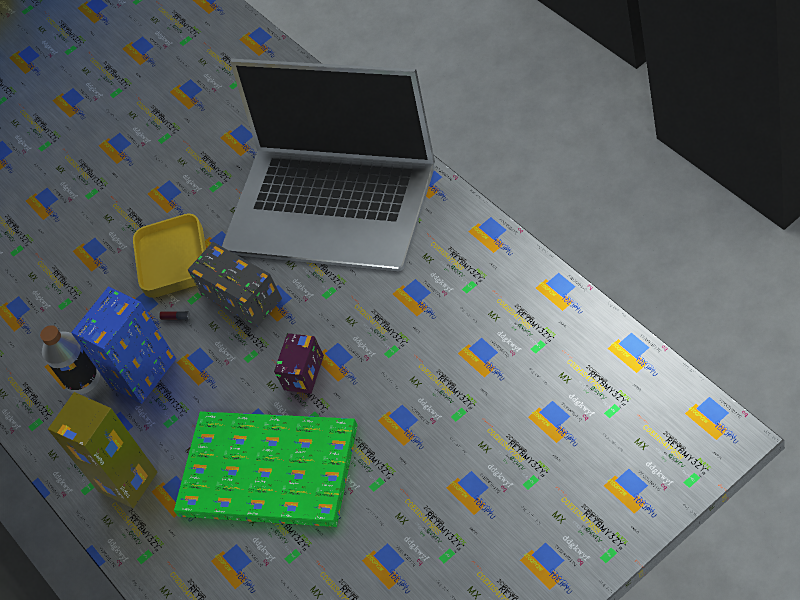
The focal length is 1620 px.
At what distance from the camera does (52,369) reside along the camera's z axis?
2.643 meters

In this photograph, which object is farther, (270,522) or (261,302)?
(261,302)

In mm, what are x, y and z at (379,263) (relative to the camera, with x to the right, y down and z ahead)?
(-34, -61, 2696)

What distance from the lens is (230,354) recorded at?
2674 mm

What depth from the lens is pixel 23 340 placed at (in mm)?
2783

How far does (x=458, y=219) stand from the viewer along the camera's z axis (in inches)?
107.32

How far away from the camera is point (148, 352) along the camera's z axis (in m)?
2.619

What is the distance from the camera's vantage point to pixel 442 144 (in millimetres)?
3832

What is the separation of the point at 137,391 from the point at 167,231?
34.2cm

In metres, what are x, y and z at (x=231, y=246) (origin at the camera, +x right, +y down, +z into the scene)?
(-0.289, -0.092, 2.783)

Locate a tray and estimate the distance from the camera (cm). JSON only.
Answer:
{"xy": [167, 254], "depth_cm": 281.6}

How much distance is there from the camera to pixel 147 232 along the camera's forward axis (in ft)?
9.337

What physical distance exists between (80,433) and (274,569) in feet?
1.161

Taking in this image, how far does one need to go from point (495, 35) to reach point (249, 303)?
5.152ft

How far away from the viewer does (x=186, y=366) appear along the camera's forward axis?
105.49 inches

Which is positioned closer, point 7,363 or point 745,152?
point 7,363

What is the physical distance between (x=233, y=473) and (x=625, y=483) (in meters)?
0.605

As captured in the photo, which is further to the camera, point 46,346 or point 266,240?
point 266,240
